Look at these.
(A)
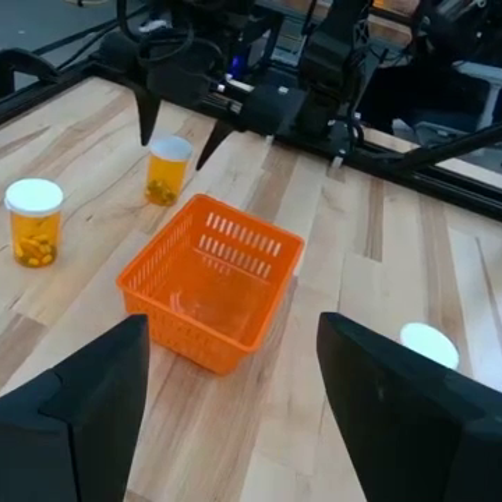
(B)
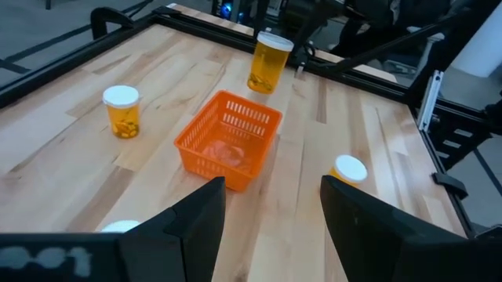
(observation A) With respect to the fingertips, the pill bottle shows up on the left side of the frame.
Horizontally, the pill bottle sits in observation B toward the left.
